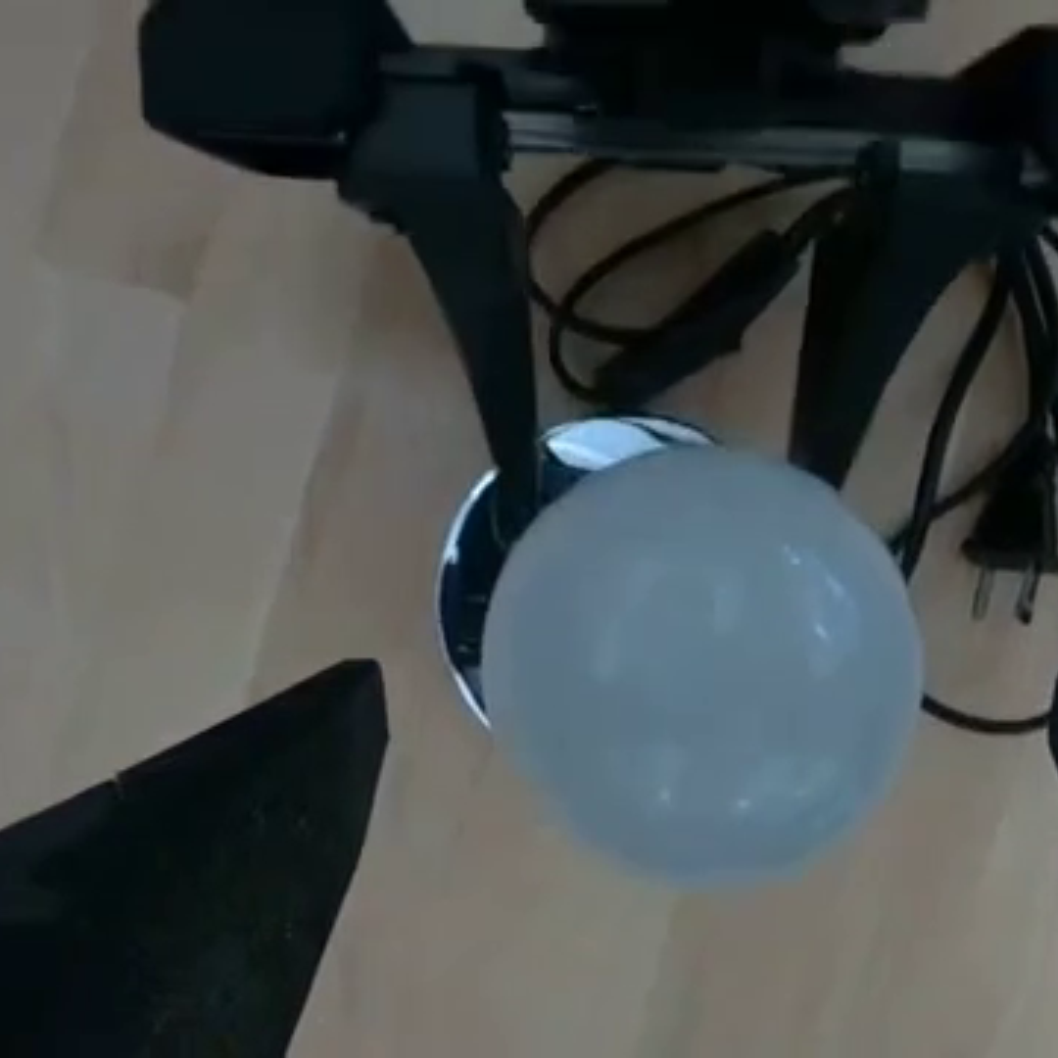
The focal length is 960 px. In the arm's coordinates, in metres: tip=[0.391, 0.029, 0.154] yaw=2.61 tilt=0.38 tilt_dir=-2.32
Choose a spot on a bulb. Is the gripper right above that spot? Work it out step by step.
Bulb: at (700, 633)
Where the gripper would land: (703, 683)
Gap right in the image ≈ -0.001 m
Gap up in the image ≈ 0.005 m
Image right, in the arm's axes = (cos(yaw), sin(yaw)) = (cos(2.61), sin(2.61)) = (-0.862, 0.507)
Image up, in the arm's axes = (-sin(yaw), cos(yaw)) = (-0.507, -0.862)
Move = gap right × image right + gap up × image up = -0.001 × (-0.862, 0.507) + 0.005 × (-0.507, -0.862) = (-0.002, -0.005) m
Goal = tip + move = (0.391, 0.029) + (-0.002, -0.005) = (0.389, 0.024) m
Distance to move = √((-0.002)² + (-0.005)²) = 0.005 m
Lined up (within 0.02 m)? 0.005 < 0.02, so yes
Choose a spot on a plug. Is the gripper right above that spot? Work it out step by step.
Plug: at (1009, 545)
Where the gripper would land: (703, 683)
Gap right in the image ≈ 0.110 m
Gap up in the image ≈ 0.018 m
Image right, in the arm's axes = (cos(yaw), sin(yaw)) = (cos(2.61), sin(2.61)) = (-0.862, 0.507)
Image up, in the arm's axes = (-sin(yaw), cos(yaw)) = (-0.507, -0.862)
Move = gap right × image right + gap up × image up = 0.110 × (-0.862, 0.507) + 0.018 × (-0.507, -0.862) = (-0.104, 0.040) m
Goal = tip + move = (0.391, 0.029) + (-0.104, 0.040) = (0.287, 0.069) m
Distance to move = √((-0.104)² + 0.040²) = 0.111 m
Lined up (within 0.02 m)? 0.111 ≥ 0.02, so no
